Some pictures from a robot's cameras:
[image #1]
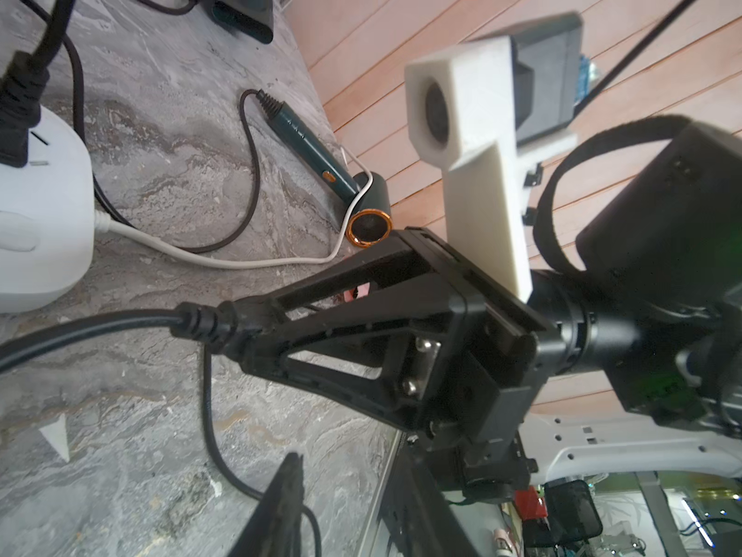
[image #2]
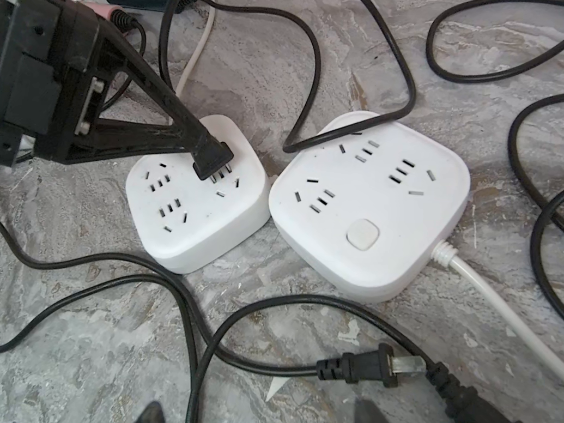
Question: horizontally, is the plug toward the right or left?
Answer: Right

